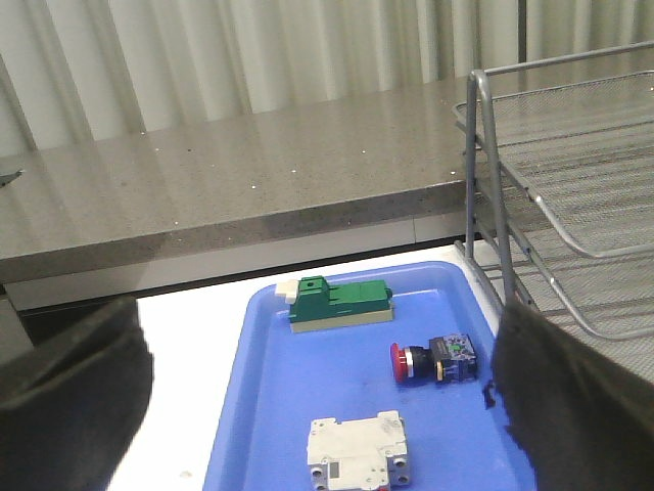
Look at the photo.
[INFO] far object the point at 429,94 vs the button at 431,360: point at 429,94
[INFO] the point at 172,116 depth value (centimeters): 125.6
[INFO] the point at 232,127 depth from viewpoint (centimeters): 116.0
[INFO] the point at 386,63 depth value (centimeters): 121.1
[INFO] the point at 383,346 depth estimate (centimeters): 53.4
